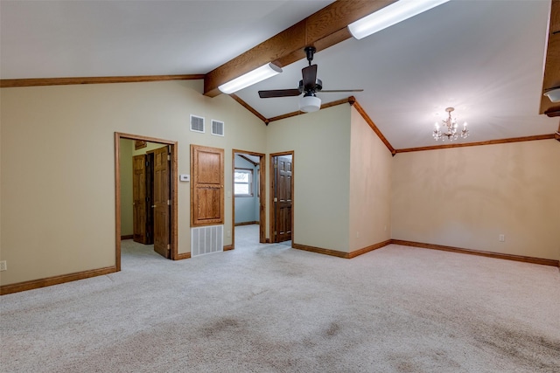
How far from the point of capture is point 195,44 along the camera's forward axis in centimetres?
344

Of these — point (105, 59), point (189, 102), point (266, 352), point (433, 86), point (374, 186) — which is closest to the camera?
point (266, 352)

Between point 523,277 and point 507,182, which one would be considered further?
point 507,182

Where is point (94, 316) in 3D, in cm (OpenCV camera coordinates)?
(-186, 131, 269)

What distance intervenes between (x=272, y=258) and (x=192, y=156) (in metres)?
2.41

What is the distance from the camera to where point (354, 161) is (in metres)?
5.08

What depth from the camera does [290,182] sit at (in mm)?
6738

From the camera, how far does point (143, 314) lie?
2.75m

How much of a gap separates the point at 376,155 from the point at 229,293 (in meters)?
4.26

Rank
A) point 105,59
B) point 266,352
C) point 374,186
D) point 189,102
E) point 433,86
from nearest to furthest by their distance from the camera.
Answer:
point 266,352 < point 105,59 < point 433,86 < point 189,102 < point 374,186

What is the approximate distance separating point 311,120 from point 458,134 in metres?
2.93

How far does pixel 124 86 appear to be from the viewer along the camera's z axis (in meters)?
4.16

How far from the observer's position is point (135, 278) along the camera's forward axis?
3826mm

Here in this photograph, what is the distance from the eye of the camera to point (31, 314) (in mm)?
2738

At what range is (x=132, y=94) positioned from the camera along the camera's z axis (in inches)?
167

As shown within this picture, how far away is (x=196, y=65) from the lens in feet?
14.1

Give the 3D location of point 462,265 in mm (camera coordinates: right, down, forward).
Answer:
(3207, 1384, 4723)

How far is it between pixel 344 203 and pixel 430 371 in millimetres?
3259

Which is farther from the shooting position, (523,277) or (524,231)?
(524,231)

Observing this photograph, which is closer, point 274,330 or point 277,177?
point 274,330

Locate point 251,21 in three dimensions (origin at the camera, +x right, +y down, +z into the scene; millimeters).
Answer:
(-318, -1850, 3006)

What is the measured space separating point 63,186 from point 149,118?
159 cm

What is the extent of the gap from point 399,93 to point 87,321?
509 cm
